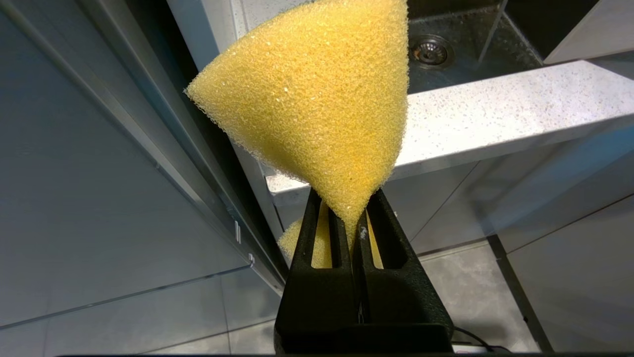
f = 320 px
Input: The surface at (605, 130) is how far from the camera, in cm? A rough figure will do. Don't use digits.
Output: Forty-three centimetres.
Input: The surface at (440, 261) and the surface at (584, 276): distance, in cm? A rough figure will do. Don't use digits.
Output: Thirty-eight centimetres.
Input: the surface at (584, 276) vs the surface at (449, 263), which is further away
Output: The surface at (449, 263).
Input: If you measured straight from the surface at (592, 176) to the surface at (556, 180) with a ruler, what would you get, in cm? A rough figure will do. Don't use digits.
Output: Eight centimetres.
Input: which is deeper the surface at (440, 261) or the surface at (592, 176)
Output: The surface at (440, 261).
Input: How far away does the surface at (556, 180) sit from the point where this was shot, in cm? A rough figure will do. Don't use digits.
Output: Fifty-nine centimetres.
